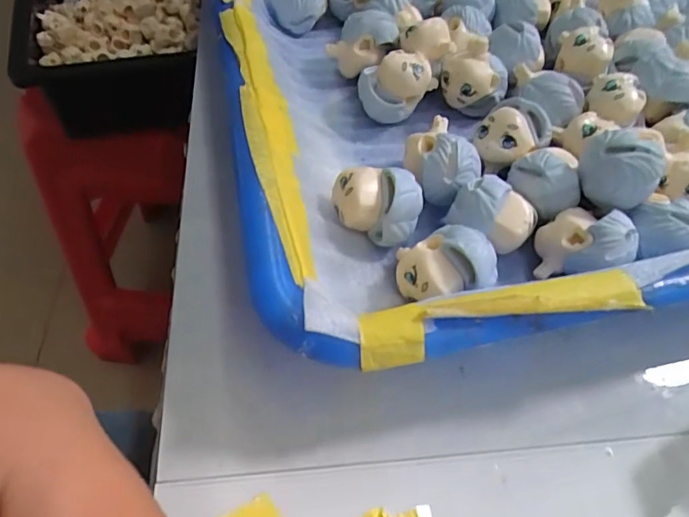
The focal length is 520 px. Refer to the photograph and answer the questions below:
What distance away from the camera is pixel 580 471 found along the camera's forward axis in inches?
5.37

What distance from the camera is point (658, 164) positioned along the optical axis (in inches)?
6.01

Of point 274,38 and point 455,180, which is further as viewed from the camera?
point 274,38

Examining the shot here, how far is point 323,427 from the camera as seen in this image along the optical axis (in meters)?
0.134

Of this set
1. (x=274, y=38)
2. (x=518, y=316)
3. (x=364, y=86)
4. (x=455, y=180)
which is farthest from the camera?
(x=274, y=38)

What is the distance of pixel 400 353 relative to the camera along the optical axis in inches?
4.76

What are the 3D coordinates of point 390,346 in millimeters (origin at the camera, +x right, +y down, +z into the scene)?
(11, 20, 120)

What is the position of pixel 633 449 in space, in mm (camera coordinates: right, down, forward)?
(79, 52, 141)

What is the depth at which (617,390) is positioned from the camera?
151mm

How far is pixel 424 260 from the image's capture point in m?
0.145

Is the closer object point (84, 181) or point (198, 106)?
point (198, 106)

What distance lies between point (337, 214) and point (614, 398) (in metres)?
0.098

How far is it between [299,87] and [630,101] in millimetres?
125

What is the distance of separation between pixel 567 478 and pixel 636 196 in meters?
0.086

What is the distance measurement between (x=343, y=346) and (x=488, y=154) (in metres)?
0.097

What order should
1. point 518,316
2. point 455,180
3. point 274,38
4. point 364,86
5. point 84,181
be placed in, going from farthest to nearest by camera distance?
point 84,181 > point 274,38 > point 364,86 > point 455,180 > point 518,316

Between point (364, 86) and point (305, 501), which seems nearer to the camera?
point (305, 501)

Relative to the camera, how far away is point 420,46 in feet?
0.647

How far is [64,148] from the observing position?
1.895 feet

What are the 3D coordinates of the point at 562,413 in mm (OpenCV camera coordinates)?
(61, 43, 145)

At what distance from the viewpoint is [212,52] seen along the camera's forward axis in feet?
0.631

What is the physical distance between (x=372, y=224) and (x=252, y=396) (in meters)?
0.063
